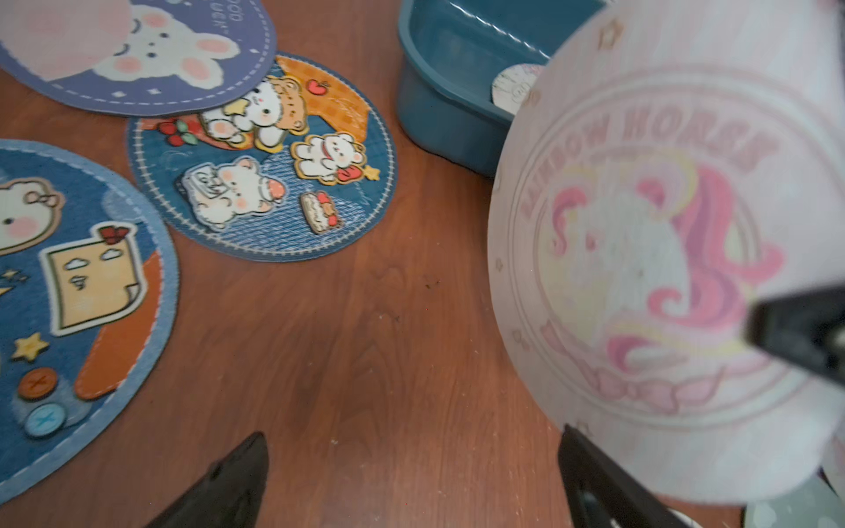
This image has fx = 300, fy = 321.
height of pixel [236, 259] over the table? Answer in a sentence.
Its height is 0.000 m.

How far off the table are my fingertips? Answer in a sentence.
The drop is 0.091 m.

